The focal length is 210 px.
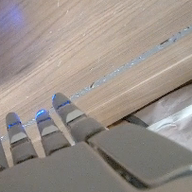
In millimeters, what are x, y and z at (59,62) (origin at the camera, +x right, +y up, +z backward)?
(-45, 37, -258)

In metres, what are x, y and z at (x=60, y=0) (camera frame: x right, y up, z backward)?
(-0.031, 0.076, -0.187)

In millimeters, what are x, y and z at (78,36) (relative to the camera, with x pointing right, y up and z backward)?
(-20, 59, -240)

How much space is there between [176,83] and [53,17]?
0.410 meters

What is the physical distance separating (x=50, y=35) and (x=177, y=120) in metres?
0.415

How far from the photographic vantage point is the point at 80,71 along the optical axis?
29.9cm

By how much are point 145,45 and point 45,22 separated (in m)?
0.173

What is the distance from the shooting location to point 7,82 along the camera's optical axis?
233mm

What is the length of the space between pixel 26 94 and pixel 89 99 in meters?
0.143

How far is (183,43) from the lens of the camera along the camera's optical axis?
0.388 meters

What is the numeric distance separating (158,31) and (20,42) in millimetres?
192

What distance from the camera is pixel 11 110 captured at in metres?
0.287

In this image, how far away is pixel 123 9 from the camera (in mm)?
246

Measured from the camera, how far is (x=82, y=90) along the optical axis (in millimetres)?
351

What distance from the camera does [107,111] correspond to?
1.609ft

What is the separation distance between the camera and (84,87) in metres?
0.346

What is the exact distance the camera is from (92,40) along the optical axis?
0.844ft
